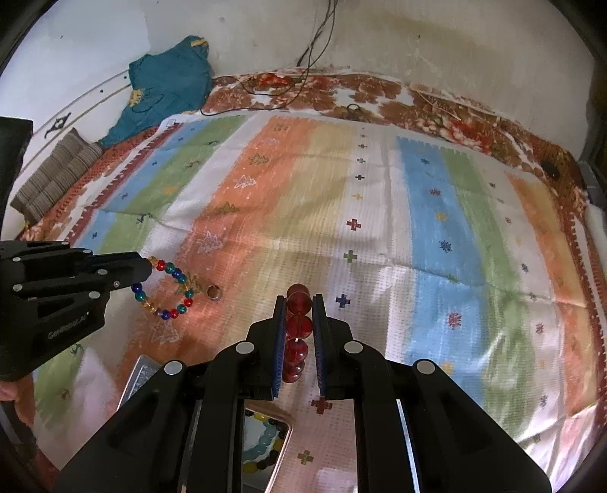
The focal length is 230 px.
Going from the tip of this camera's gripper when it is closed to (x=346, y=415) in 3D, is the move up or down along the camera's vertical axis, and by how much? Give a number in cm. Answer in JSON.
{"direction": "down", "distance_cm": 11.9}

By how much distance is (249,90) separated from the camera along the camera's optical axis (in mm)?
670

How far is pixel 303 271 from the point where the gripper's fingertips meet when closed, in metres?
0.145

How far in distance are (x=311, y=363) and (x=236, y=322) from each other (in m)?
0.092

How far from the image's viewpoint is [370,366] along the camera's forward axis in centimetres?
6.8

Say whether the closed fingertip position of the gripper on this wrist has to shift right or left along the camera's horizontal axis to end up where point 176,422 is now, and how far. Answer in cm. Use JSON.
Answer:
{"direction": "left", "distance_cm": 3.8}

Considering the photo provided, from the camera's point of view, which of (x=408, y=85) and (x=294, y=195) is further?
(x=408, y=85)

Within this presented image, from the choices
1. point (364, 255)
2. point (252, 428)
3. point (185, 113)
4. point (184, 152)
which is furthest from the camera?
point (185, 113)

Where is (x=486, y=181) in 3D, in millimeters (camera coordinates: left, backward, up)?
(-424, -401, 153)

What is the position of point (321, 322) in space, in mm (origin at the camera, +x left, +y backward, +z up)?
(-8, -94, -31)

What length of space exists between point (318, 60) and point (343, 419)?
984 millimetres

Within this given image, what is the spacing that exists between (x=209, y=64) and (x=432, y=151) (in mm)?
954

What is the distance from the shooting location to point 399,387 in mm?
63

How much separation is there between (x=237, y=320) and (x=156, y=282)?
0.420 ft

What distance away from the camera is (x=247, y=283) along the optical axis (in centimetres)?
26.8

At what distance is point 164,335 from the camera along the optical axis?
0.221 m

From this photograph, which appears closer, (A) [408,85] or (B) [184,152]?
(B) [184,152]

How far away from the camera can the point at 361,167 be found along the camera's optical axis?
0.398m

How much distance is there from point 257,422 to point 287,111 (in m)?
0.667

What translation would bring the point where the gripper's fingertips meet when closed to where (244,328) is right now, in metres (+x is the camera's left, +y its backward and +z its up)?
(0.064, -0.106, -0.051)

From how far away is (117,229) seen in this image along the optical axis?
32.0cm

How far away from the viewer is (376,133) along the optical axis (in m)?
0.495

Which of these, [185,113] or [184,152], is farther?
[185,113]

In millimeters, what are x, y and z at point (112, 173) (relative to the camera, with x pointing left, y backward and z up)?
(517, -451, 201)

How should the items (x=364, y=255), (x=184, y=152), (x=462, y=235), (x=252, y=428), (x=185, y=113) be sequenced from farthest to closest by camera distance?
(x=185, y=113)
(x=184, y=152)
(x=462, y=235)
(x=364, y=255)
(x=252, y=428)

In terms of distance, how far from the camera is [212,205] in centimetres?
34.6

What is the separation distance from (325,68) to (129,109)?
2.502 ft
